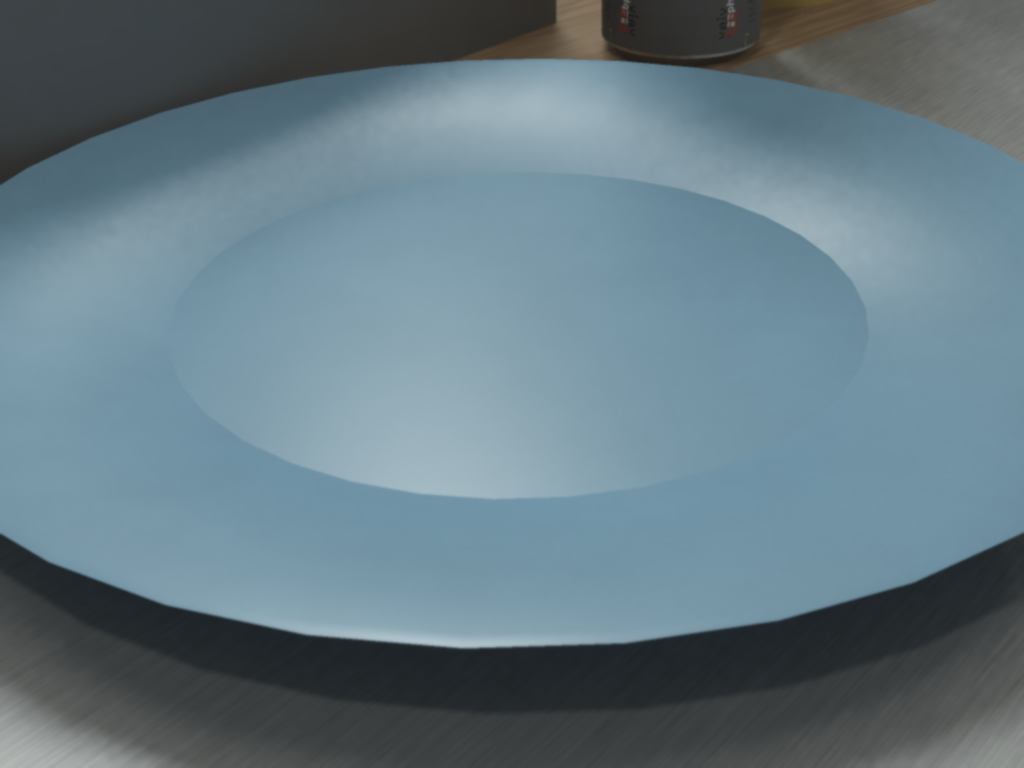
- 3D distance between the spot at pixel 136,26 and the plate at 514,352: 15.7 cm.
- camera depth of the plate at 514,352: 32.1 cm.
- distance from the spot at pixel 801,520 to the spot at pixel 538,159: 18.3 cm.
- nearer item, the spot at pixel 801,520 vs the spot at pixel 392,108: The spot at pixel 801,520.
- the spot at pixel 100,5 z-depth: 39.2 cm.
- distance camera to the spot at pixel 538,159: 41.0 cm.
